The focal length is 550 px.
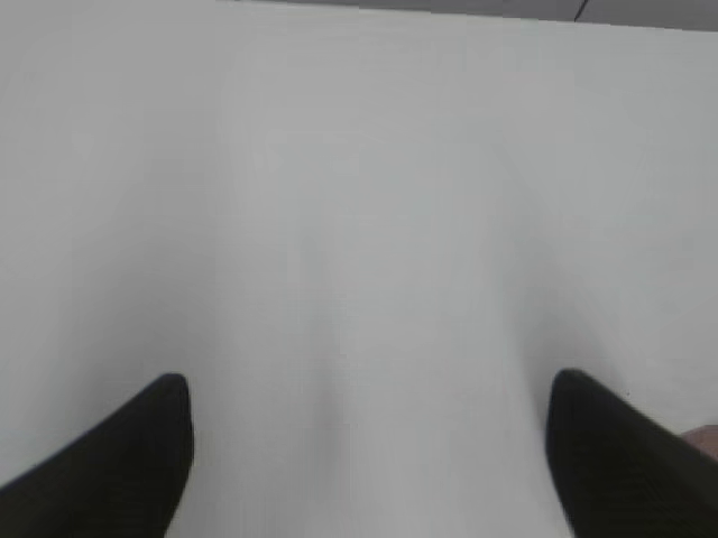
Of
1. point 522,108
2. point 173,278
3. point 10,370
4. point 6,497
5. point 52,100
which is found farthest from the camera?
point 522,108

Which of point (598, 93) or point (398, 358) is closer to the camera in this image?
point (398, 358)

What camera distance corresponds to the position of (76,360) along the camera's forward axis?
28.8 centimetres

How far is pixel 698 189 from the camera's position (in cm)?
43.1

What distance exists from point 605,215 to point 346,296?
0.668ft

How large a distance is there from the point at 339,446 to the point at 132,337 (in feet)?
0.409

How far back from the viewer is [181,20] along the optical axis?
434 mm

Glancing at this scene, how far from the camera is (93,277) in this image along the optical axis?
1.028 ft

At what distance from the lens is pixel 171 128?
378 millimetres

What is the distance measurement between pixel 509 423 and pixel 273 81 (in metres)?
0.289

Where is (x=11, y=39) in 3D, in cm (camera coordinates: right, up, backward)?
(-24.8, 15.1, -39.8)

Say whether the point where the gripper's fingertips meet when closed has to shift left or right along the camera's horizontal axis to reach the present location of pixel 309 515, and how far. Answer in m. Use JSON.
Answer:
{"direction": "left", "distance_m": 0.027}

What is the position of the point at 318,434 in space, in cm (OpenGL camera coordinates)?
(-2.1, -9.6, -28.8)

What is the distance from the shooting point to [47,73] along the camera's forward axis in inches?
15.21

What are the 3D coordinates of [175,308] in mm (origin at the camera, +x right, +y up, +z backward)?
(-103, -33, -311)

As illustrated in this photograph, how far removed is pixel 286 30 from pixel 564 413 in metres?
0.409

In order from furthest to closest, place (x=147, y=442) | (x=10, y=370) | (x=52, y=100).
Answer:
(x=52, y=100)
(x=10, y=370)
(x=147, y=442)

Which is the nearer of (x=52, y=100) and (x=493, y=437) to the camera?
(x=493, y=437)

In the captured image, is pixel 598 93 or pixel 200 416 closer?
pixel 200 416

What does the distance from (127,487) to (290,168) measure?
300 mm

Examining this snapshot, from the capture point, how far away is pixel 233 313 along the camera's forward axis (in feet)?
1.033

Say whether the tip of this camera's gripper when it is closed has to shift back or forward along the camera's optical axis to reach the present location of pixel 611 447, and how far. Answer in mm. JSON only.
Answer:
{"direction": "back", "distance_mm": 26}

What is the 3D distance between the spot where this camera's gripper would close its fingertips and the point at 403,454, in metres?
0.185

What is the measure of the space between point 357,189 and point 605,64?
0.898 feet

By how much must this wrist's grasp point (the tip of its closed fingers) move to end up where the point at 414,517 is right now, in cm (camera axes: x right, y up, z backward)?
(2.5, -9.7, -15.6)

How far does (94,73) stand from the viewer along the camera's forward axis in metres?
0.393

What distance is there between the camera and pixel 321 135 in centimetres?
39.6
